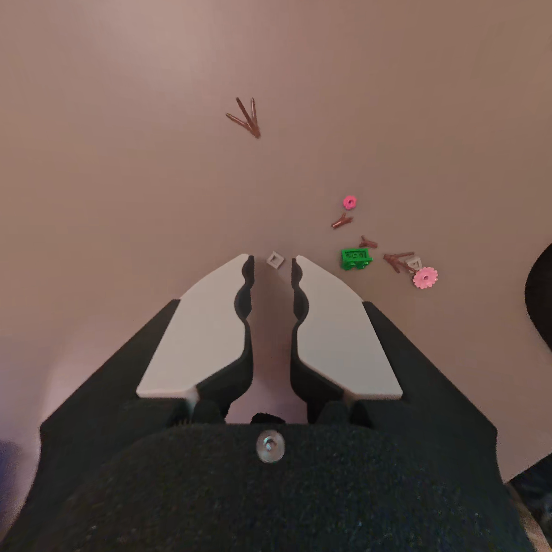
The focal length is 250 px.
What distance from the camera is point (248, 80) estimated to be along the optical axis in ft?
0.40

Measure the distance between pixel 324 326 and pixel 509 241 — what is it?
0.15 meters

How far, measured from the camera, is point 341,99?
0.415 feet

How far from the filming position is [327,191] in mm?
143

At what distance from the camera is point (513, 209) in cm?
14.8

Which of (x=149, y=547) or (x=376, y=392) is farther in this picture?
(x=376, y=392)

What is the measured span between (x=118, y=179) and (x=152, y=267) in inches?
2.12

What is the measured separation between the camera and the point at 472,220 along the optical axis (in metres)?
0.15

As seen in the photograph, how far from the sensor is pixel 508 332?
0.594ft

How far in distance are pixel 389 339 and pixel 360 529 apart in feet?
0.16

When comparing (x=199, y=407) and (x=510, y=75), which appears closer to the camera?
(x=199, y=407)

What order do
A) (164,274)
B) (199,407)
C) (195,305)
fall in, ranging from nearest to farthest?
1. (199,407)
2. (195,305)
3. (164,274)

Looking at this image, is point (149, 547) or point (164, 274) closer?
point (149, 547)

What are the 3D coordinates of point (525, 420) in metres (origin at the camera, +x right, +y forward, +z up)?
(0.216, 0.216, -0.125)

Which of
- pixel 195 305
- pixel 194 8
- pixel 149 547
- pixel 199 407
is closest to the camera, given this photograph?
pixel 149 547

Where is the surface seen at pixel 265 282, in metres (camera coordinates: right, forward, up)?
(-0.007, 0.165, -0.004)

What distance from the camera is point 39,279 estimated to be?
6.34 inches

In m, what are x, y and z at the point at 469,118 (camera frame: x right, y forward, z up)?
(0.101, 0.130, 0.083)

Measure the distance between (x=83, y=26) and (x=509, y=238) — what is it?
0.26 m

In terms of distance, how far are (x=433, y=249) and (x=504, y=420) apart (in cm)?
18.2

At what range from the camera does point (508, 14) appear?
0.11 m

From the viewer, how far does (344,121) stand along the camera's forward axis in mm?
130

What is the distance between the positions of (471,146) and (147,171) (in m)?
0.18
